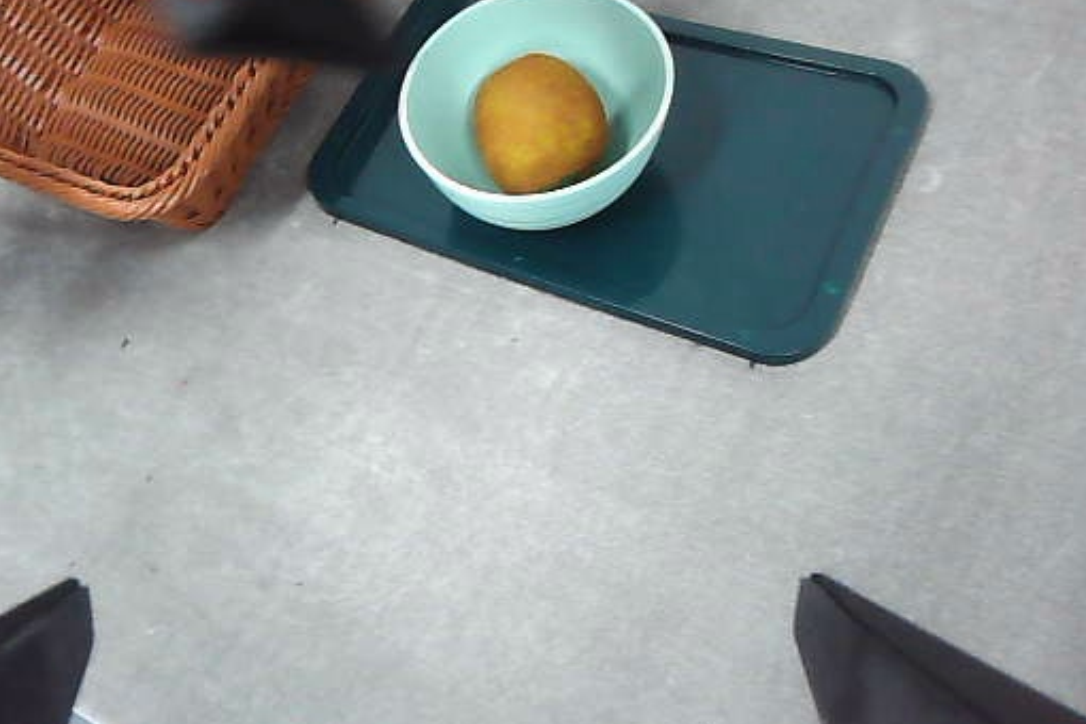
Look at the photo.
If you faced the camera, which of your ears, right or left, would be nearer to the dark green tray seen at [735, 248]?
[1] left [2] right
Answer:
1
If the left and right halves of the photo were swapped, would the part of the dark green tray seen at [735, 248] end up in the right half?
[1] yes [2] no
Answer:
2
